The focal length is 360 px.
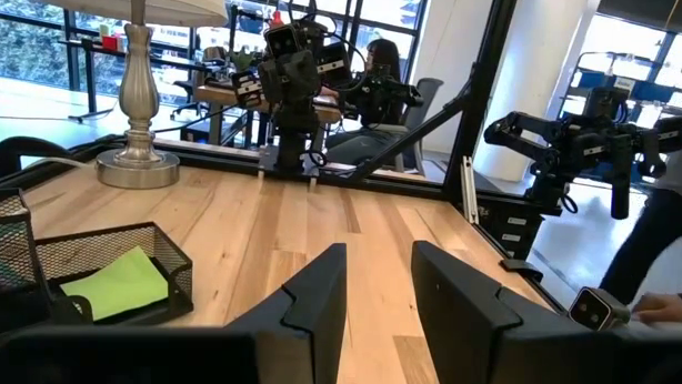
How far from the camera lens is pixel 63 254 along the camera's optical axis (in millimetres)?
340

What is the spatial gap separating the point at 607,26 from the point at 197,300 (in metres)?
5.51

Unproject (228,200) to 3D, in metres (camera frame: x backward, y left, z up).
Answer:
(-0.609, 0.189, -0.014)

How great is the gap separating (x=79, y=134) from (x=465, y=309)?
161.23 inches

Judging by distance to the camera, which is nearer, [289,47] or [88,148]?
[289,47]

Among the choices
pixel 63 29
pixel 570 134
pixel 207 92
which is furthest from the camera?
pixel 63 29

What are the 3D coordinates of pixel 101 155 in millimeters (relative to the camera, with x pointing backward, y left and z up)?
(-607, 400, 60)

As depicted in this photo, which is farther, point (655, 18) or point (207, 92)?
point (655, 18)

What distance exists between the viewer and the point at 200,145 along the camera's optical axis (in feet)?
2.77

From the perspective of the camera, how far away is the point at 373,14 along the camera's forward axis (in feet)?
12.73

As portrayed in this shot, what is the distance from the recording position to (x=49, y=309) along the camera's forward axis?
0.919ft

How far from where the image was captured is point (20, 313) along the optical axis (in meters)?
0.28

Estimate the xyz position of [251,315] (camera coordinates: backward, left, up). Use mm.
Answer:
(-64, 16, -22)

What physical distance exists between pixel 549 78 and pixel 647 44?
1.40 m

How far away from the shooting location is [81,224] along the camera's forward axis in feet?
1.50

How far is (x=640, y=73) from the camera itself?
14.167ft

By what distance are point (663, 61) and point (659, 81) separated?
23.2 cm

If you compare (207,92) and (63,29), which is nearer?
(207,92)

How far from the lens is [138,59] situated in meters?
0.57

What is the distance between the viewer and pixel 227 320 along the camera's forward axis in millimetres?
342

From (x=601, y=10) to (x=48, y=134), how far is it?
594.5 centimetres

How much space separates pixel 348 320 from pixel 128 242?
0.797ft

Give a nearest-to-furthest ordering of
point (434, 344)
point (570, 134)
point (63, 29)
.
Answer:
point (434, 344) → point (570, 134) → point (63, 29)
